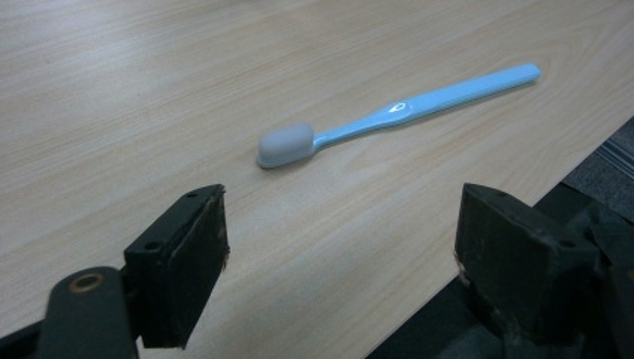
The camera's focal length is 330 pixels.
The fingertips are 3 centimeters off the table.
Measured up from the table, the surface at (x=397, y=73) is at 0 centimeters.
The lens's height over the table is 13 centimeters.
